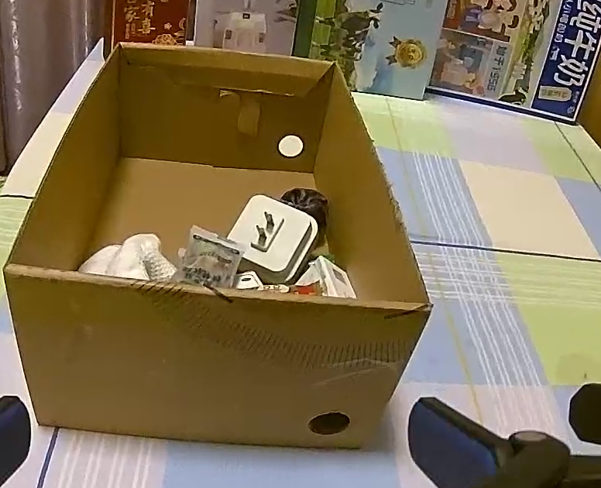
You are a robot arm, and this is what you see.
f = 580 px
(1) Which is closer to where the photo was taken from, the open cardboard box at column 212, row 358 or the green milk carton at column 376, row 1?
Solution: open cardboard box
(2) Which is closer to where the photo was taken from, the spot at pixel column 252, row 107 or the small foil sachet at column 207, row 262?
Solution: small foil sachet at column 207, row 262
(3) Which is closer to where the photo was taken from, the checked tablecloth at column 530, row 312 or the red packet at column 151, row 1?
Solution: checked tablecloth
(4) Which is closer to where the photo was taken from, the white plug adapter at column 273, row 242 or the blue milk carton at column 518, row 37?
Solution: white plug adapter
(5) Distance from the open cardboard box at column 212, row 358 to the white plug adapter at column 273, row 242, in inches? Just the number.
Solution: 6.9
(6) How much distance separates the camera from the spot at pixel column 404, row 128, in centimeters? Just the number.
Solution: 75.0
